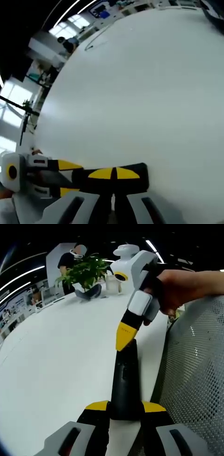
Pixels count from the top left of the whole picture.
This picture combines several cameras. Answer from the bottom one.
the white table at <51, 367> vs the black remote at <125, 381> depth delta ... 6 cm
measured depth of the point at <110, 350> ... 20 cm
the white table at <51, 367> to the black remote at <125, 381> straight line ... 17 cm
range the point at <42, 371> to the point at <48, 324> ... 29 cm
